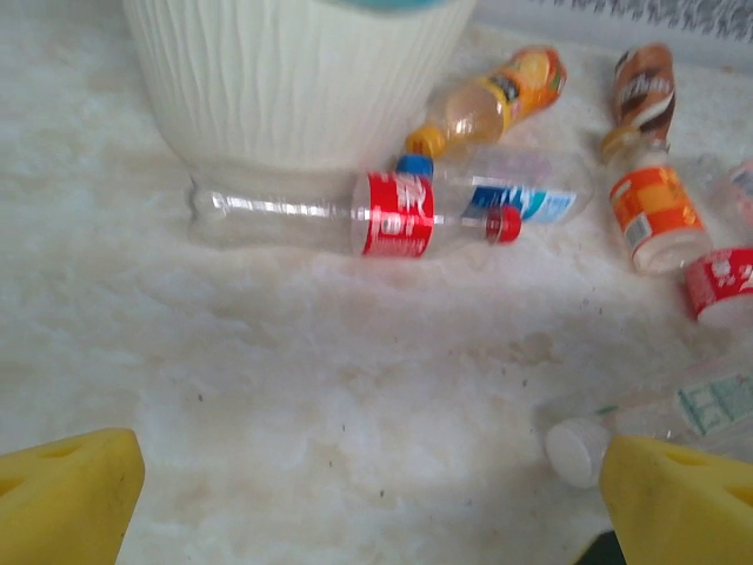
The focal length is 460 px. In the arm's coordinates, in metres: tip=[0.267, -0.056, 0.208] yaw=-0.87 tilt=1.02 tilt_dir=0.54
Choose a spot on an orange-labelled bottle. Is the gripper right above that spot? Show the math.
Orange-labelled bottle: at (650, 212)
Where the gripper would land: (278, 524)
Offset right in the picture ≈ 0.282 m
Offset up in the picture ≈ 0.241 m
Picture right, in the arm's axes = (cos(yaw), sin(yaw)) = (cos(-0.87), sin(-0.87)) = (0.645, -0.764)
Picture up, in the arm's axes = (-sin(yaw), cos(yaw)) = (0.764, 0.645)
Move = offset right × picture right + offset up × picture up = 0.282 × (0.645, -0.764) + 0.241 × (0.764, 0.645) = (0.366, -0.060) m
New position = tip + move = (0.267, -0.056) + (0.366, -0.060) = (0.633, -0.116) m
Distance to move = √(0.366² + (-0.060)²) = 0.371 m
Lined up (within 0.02 m)? 0.371 ≥ 0.02, so no
